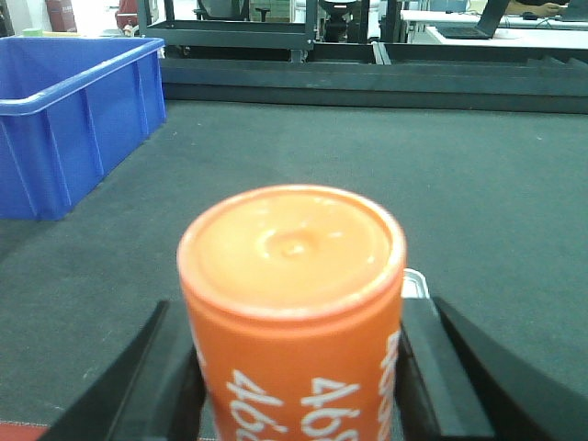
So how far away from us is the orange capacitor seen at x=292, y=304 in this picture in inches? Answer "null" if you can't see it. -> approximately 2.9 inches
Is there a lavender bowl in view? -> no
Where in the image do you see a blue bin, and how far from the camera (in inches)? Answer "null" if you can't see it. -> x=64, y=120, 24.4 inches
